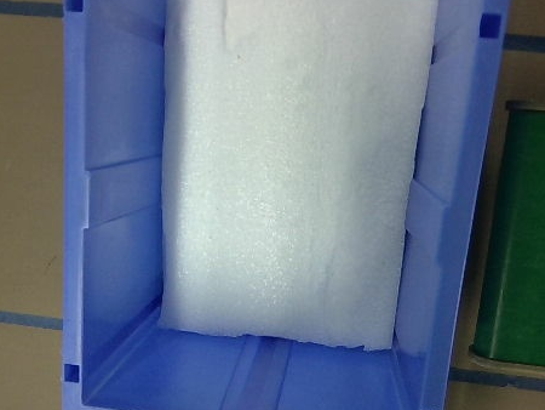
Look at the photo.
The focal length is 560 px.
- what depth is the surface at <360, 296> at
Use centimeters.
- About 38.4 centimeters
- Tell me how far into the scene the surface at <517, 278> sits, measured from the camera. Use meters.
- About 0.330 meters
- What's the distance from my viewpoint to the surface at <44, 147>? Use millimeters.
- About 427 millimeters
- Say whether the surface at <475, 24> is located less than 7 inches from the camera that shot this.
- No
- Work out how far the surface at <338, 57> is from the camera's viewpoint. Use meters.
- About 0.365 meters
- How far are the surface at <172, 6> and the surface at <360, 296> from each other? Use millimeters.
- About 229 millimeters
